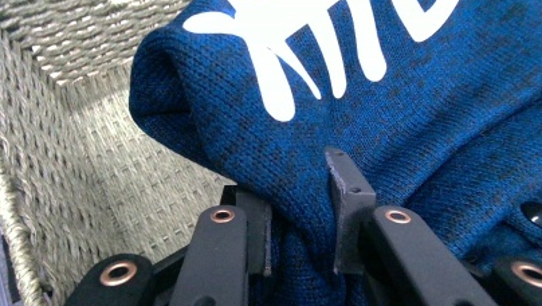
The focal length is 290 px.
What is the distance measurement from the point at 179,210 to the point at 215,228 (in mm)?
193

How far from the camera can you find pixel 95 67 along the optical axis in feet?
0.961

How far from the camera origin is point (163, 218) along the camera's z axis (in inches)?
9.50

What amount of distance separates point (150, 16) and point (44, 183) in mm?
193

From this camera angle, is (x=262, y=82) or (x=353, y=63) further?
(x=353, y=63)

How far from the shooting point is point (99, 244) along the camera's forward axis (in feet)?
0.616

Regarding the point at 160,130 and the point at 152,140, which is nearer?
the point at 160,130

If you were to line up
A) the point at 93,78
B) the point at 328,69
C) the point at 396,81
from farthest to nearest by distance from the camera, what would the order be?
the point at 93,78 → the point at 396,81 → the point at 328,69

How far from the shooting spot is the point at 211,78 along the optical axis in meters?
0.075

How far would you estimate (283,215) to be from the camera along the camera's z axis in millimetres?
83

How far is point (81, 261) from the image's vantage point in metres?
0.157

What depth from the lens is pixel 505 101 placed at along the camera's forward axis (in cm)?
15.8

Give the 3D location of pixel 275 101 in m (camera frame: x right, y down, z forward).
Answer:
(0.001, -0.015, 0.084)

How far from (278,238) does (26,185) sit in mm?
141

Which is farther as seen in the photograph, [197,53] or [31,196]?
[31,196]

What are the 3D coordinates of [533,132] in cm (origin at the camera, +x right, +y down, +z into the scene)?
(13.7, -1.1, 15.3)

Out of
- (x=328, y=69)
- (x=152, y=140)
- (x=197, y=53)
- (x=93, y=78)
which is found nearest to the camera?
(x=197, y=53)

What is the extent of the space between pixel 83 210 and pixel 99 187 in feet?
0.201

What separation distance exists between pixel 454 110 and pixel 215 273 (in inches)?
6.14

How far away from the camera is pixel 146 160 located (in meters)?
0.264

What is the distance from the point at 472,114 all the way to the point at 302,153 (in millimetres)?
120

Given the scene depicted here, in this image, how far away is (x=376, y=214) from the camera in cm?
7.1

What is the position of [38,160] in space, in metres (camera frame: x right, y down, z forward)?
(-0.141, 0.004, 0.173)
